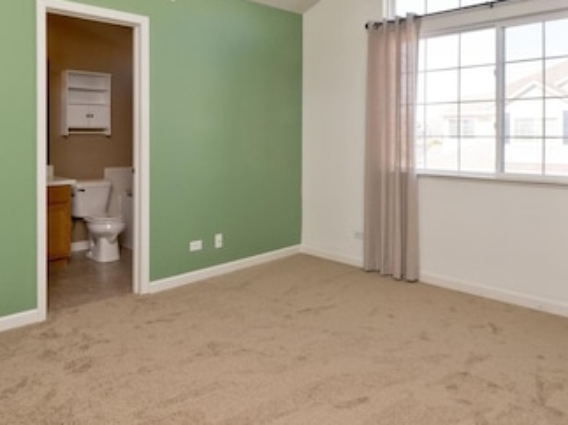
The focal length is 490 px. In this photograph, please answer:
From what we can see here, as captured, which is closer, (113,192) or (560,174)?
(560,174)

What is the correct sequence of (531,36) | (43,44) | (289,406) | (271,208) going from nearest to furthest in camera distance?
(289,406), (43,44), (531,36), (271,208)

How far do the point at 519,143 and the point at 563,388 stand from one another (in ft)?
6.13

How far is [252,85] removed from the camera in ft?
14.8

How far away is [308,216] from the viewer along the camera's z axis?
17.4ft

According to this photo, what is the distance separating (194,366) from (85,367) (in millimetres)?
589

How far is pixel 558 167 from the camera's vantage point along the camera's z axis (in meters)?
3.79

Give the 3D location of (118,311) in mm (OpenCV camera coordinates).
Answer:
(-1195, 687, 3524)

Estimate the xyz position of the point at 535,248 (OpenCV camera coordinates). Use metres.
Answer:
(1.83, 0.22, 3.92)

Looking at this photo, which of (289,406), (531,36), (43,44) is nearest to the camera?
(289,406)

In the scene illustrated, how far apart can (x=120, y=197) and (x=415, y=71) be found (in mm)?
3297

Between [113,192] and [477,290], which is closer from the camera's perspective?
[477,290]

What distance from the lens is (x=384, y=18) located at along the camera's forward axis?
4.37 meters

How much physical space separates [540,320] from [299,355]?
1822 mm

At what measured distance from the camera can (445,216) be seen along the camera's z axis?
4333 mm

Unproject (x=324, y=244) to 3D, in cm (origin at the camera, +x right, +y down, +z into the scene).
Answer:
(38, 29, 518)

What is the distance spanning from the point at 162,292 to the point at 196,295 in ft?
0.93

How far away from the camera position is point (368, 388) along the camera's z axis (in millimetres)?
2665

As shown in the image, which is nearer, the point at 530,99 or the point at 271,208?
the point at 530,99

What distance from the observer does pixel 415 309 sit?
383 centimetres

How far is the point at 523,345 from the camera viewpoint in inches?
130

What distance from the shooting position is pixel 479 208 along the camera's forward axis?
4140 millimetres

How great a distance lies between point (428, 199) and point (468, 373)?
1821mm
